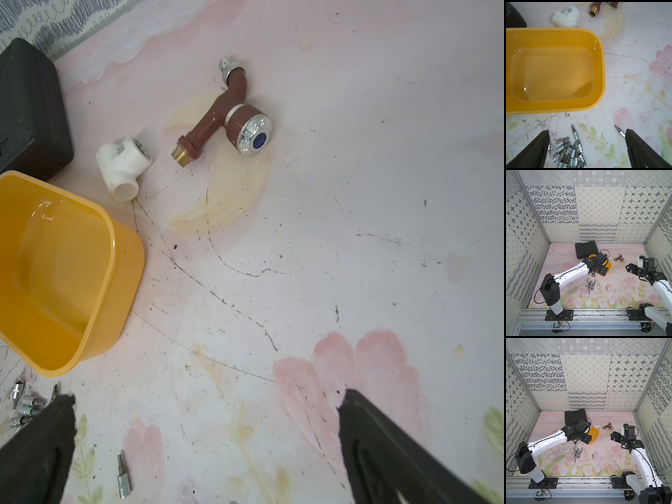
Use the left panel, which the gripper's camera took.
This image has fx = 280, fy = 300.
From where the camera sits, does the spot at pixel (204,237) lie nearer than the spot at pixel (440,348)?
no
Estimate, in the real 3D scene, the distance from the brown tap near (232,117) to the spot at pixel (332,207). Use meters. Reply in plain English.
Approximately 0.118 metres.
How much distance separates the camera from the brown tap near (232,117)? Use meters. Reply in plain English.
Roughly 0.262 metres.
